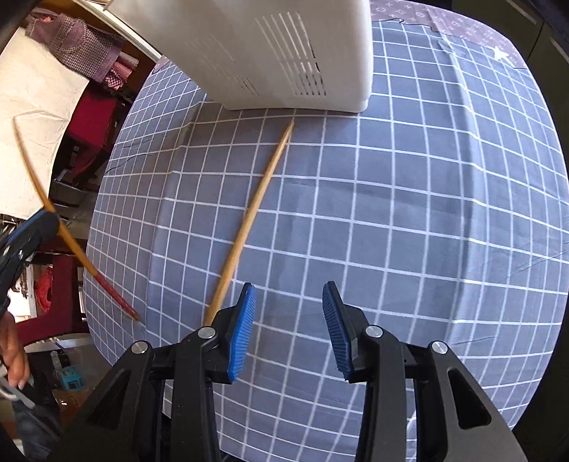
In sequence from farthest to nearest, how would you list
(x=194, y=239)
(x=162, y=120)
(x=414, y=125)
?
1. (x=162, y=120)
2. (x=194, y=239)
3. (x=414, y=125)

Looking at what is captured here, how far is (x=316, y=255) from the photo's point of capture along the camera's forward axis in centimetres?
14.8

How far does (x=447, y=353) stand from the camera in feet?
0.19

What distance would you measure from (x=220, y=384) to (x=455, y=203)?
0.772ft

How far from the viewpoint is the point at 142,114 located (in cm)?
25.3

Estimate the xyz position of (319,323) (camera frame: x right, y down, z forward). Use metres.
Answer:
(0.023, 0.062, 0.141)

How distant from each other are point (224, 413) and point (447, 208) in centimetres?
24.8

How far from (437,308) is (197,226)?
19.3 centimetres

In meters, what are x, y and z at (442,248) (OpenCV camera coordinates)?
(0.103, 0.011, 0.121)

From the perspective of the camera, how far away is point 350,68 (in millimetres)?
103

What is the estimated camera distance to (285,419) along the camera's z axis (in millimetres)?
135

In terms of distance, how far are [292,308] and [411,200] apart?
10.8 centimetres

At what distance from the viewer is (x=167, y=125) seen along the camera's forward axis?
22.2 centimetres

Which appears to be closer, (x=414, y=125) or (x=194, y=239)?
(x=414, y=125)

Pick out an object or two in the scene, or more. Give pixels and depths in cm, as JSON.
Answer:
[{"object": "holder", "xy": [280, 48], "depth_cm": 9.9}]

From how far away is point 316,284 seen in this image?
145mm

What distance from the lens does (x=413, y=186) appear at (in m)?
0.13

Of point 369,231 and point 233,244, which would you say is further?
point 233,244
